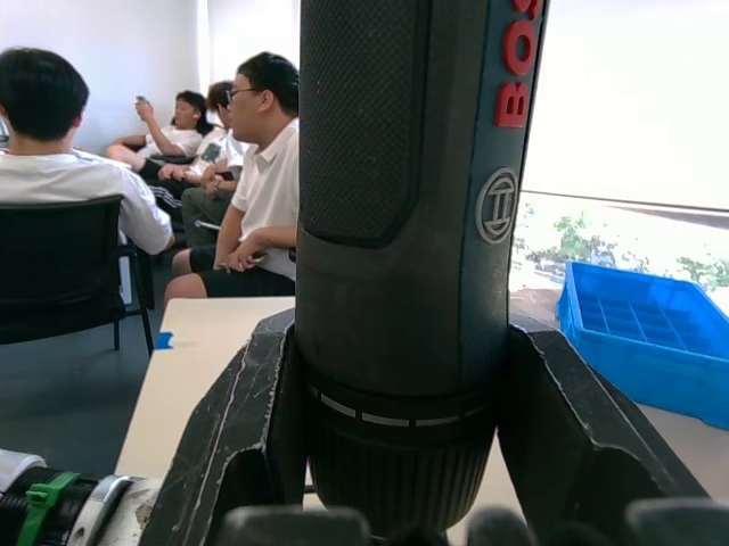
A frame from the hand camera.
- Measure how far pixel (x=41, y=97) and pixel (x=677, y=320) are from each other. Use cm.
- ~132.9 cm
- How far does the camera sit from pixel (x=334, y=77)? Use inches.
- ~2.4 in
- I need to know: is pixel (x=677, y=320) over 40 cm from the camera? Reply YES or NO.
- YES
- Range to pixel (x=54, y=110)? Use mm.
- ~1026 mm
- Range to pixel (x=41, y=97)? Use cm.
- ~100.6 cm
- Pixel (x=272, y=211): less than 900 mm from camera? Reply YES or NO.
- NO
